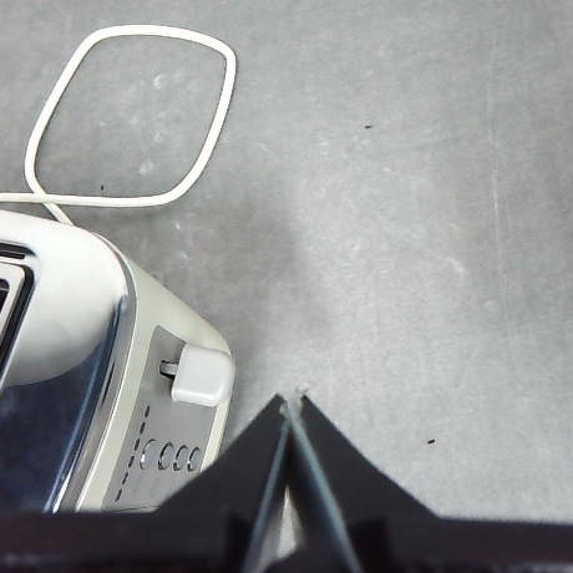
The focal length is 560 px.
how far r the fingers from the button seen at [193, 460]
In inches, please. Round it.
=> 8 inches.
